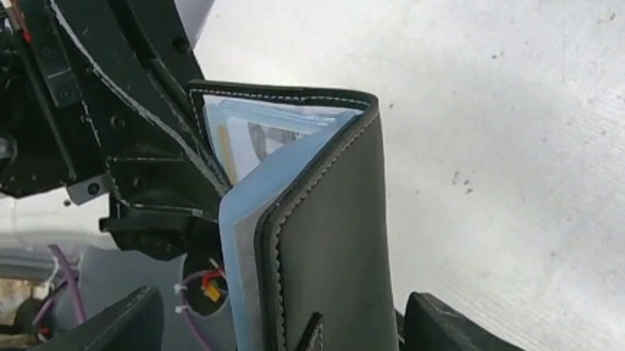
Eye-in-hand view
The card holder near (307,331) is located 2 centimetres from the end effector's fingertips.
